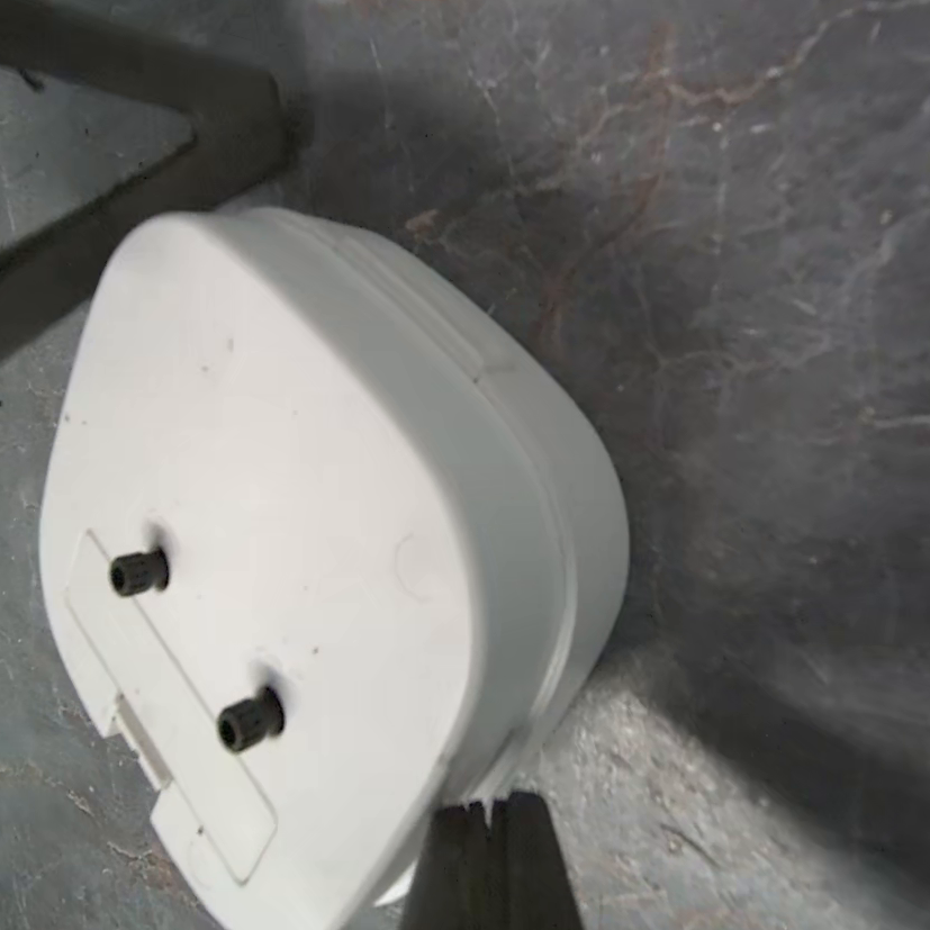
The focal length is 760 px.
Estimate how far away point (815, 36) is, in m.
0.093
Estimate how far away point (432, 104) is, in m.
0.127
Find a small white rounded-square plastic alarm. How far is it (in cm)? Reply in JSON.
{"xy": [313, 552], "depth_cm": 8.6}
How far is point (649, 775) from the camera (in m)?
0.115
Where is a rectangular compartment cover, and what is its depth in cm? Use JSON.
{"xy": [184, 714], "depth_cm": 10.5}
